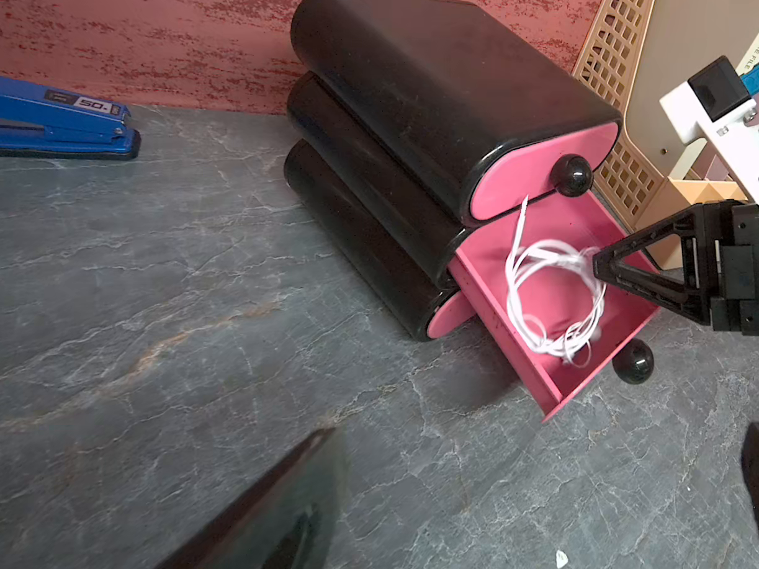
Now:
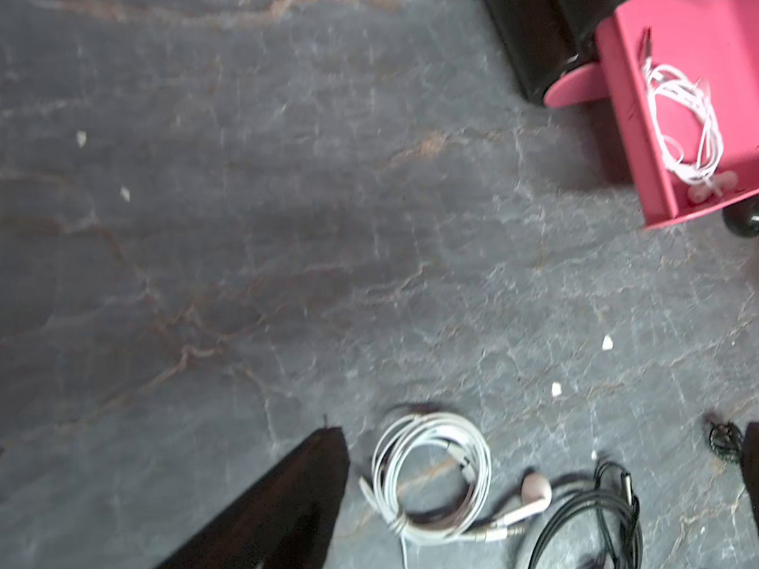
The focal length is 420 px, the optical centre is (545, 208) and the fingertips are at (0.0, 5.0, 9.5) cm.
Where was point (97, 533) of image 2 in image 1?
out of view
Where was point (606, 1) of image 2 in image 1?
[445, 248]
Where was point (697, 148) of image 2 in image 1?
[570, 314]
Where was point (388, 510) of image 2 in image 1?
out of view
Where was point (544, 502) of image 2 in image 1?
out of view
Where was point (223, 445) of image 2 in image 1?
out of view
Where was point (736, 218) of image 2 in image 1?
[626, 368]
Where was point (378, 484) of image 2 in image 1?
out of view
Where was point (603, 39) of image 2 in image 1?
[456, 272]
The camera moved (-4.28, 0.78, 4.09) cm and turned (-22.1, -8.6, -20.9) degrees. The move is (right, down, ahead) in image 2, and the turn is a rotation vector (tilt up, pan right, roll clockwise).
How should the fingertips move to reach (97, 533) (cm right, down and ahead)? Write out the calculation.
Match in image 1: out of view, so can't triangulate
Depth: about 15.4 cm
Right of the camera: about -16.6 cm
Down from the camera: about 11.2 cm
From the fingertips = (right, down, depth) - fingertips = (-16.6, 11.2, 15.4) - (0.0, 5.0, 9.5) = (-16.6, 6.2, 5.9) cm
Is that point where the fingertips would close? no
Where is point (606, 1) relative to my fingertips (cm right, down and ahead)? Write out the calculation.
Match in image 1: (445, 248)
Lens distortion: small
Without the rotation = (445, 248) rotated by (22.1, 8.6, 20.9) degrees = (528, 58)
Disparity in x = 528 - 606 = -78 px
Pixels from centre = 528 - 545 = -17 px
Depth = (focal length * move right - pixels from centre * move ahead) / disparity = (420 * (-4.28) - (-17) * 4.09) / (-78) = (-1797.6 - (-69.53)) / (-78) = -1728.07 / (-78) = 22.2 cm
Right of the camera: about 3.2 cm
Down from the camera: about -10.2 cm
From the fingertips = (right, down, depth) - fingertips = (3.2, -10.2, 22.2) - (0.0, 5.0, 9.5) = (3.2, -15.2, 12.7) cm
Is that point where the fingertips would close? no
